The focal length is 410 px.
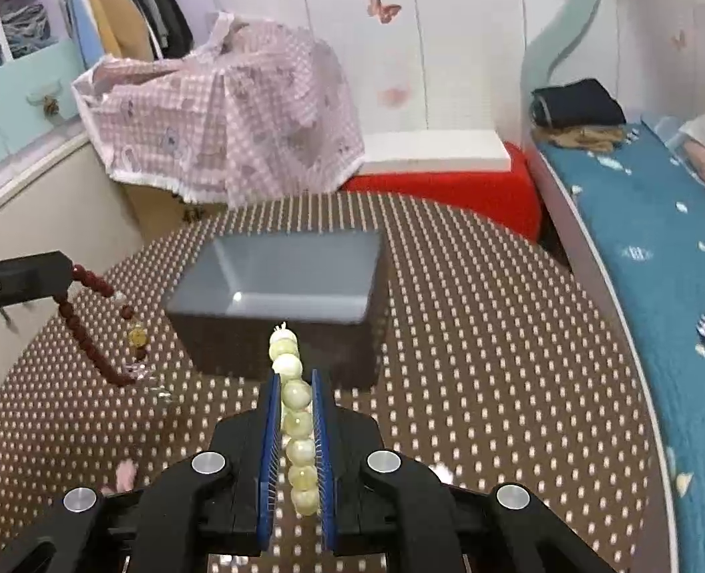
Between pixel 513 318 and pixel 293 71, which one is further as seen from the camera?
pixel 293 71

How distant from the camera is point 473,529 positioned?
67 millimetres

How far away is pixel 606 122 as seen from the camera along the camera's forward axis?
3.704ft

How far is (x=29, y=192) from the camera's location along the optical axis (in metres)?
0.735

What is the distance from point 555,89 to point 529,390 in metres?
1.360

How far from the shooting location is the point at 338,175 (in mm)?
1322

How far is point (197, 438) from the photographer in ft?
0.857

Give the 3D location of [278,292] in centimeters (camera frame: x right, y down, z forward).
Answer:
(-6.6, 0.6, 36.5)

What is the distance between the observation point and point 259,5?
1278 mm

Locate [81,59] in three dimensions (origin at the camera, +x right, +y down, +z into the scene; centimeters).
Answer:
(-78.7, -69.7, 90.3)

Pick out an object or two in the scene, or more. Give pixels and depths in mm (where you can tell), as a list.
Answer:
- cream bead bracelet [296,422]
- dark red bead bracelet [99,335]
- blue cover [701,322]
- round dotted table [500,375]: 274 mm
- empty grey box [280,296]: 365 mm

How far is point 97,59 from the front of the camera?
0.909 metres

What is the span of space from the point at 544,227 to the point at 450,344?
130.9cm

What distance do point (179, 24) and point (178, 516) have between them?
1.621 meters

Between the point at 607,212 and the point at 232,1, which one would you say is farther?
the point at 232,1

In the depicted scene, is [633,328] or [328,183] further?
[328,183]

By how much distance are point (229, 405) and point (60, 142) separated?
3.510ft

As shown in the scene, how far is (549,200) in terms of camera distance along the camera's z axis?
1221 millimetres
